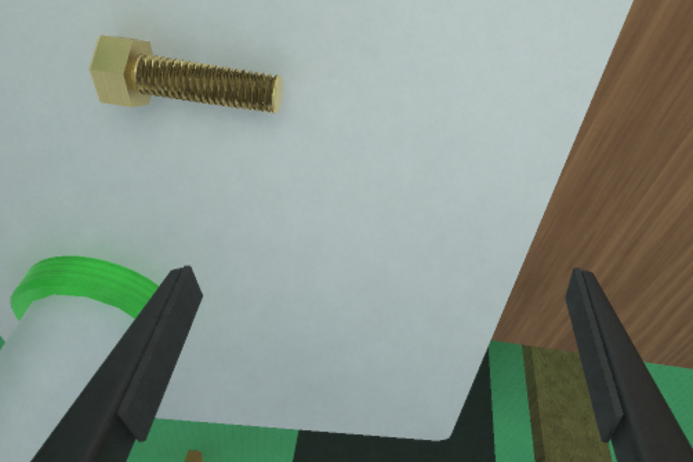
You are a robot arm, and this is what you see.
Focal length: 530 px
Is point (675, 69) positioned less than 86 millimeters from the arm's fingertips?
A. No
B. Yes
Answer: A
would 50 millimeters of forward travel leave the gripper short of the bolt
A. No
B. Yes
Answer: B
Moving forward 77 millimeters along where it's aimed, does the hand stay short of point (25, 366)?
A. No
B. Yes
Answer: A
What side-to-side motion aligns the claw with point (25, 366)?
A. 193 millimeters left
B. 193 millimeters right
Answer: A
